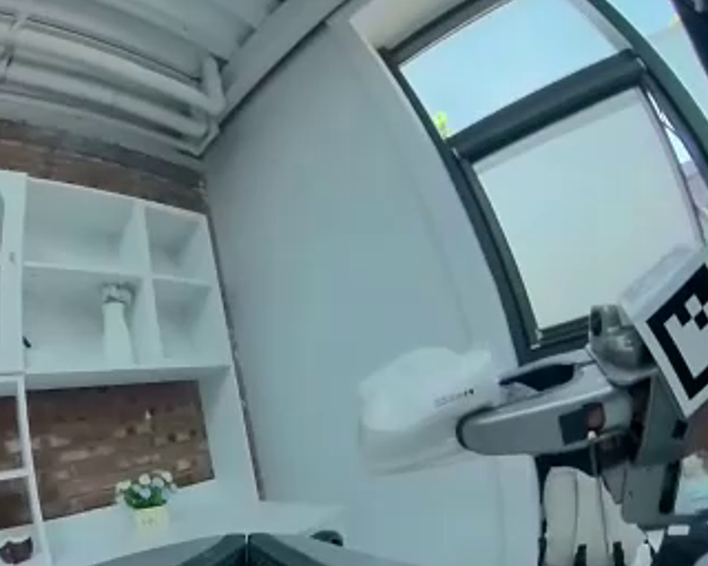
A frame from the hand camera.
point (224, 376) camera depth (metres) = 1.11
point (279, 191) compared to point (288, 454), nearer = point (288, 454)
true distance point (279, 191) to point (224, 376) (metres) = 0.88
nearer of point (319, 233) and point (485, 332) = point (485, 332)
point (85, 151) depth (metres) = 1.28
